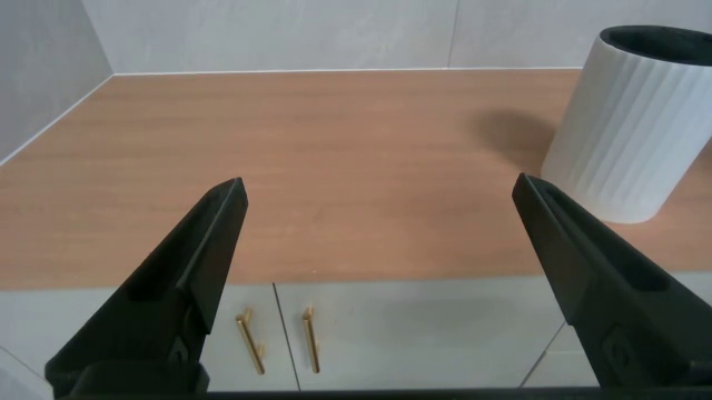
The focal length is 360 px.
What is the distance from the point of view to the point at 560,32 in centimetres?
75.9

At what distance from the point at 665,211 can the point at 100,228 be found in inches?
26.80

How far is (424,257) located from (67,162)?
524 mm

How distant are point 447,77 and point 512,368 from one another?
569mm

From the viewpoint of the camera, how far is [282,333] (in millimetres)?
441

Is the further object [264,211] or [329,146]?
[329,146]

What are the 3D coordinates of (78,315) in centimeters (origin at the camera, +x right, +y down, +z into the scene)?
(-30.1, 12.2, 39.0)

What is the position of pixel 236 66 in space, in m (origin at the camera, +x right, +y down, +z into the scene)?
(-0.254, -0.296, 0.776)

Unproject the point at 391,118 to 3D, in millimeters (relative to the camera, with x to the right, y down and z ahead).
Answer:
(62, -146, 619)

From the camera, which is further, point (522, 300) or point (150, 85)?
point (150, 85)

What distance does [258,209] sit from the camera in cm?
44.0

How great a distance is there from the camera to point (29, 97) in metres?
0.574

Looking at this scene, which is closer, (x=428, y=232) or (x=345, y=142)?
(x=428, y=232)

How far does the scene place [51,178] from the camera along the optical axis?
49.1cm

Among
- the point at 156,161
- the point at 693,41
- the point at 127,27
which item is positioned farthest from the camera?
the point at 127,27

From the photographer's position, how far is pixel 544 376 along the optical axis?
0.602m

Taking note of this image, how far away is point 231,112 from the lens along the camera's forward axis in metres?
0.638

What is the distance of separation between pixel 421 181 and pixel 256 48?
19.52 inches

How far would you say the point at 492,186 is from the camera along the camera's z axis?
0.476 m

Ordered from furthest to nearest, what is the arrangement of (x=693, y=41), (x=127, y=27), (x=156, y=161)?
(x=127, y=27), (x=156, y=161), (x=693, y=41)

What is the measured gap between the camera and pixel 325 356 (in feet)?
1.617

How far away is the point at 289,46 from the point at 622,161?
0.631 m

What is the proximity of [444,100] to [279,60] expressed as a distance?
0.359 metres
